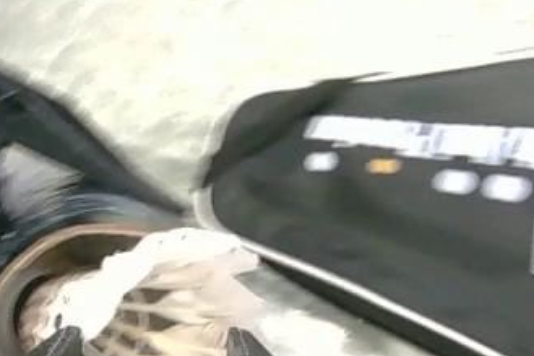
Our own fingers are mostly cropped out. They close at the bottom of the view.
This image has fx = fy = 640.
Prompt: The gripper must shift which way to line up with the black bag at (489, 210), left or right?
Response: right

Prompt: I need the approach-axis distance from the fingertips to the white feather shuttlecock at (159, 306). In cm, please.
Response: 2.0cm

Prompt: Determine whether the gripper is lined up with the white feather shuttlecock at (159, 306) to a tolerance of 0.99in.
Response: yes

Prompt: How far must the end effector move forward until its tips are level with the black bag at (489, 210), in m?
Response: 0.130m

